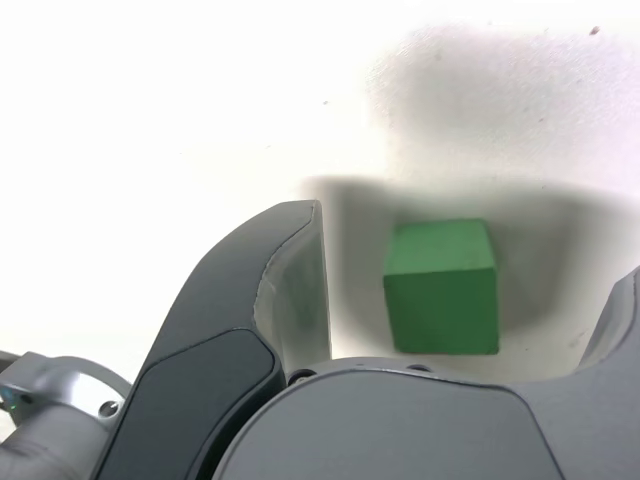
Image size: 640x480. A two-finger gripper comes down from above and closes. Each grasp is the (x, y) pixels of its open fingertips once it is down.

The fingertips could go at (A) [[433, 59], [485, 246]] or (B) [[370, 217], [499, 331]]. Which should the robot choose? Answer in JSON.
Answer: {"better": "B", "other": "finger_hits_object"}

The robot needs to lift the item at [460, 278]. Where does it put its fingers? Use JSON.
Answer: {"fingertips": [[369, 279], [518, 269]]}

